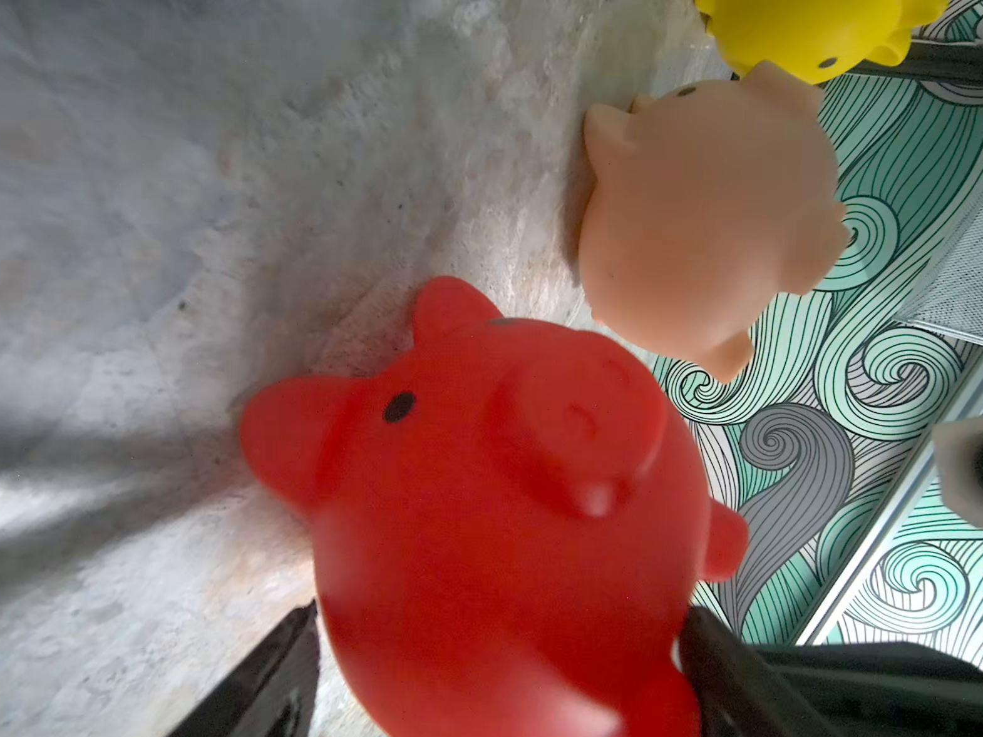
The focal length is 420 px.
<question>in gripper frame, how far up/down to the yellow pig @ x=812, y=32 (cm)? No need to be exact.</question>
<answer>up by 14 centimeters</answer>
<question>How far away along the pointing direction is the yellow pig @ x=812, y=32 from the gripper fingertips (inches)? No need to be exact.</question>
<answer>8 inches</answer>
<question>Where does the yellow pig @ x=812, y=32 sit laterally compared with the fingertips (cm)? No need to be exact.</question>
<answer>right by 16 centimeters</answer>
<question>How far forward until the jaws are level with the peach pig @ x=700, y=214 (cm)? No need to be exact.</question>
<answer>12 centimeters</answer>
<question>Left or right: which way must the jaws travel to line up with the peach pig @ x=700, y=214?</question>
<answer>right</answer>
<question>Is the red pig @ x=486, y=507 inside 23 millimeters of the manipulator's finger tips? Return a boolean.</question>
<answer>false</answer>
